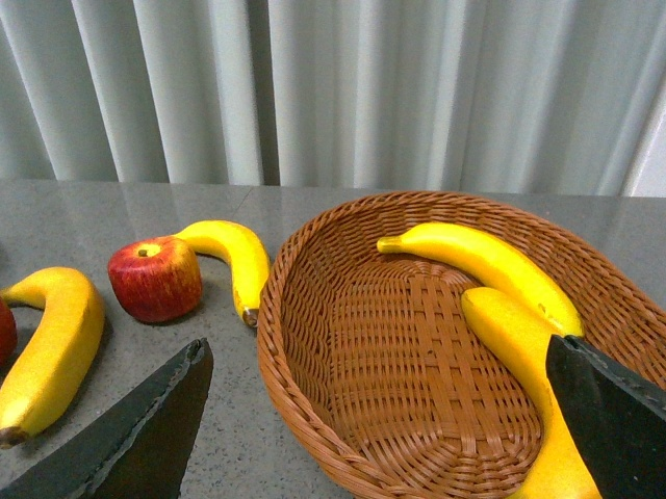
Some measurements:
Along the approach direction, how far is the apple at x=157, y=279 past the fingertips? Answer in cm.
about 19.8 cm

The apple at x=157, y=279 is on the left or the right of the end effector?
left

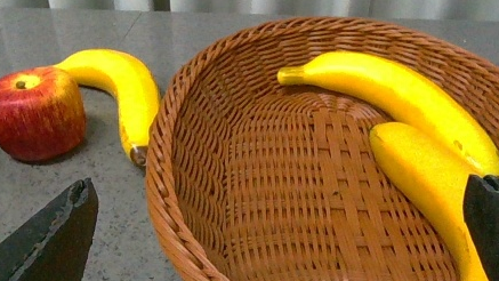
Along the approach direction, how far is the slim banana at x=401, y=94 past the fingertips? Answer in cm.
about 23.2 cm

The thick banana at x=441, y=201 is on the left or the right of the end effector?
right

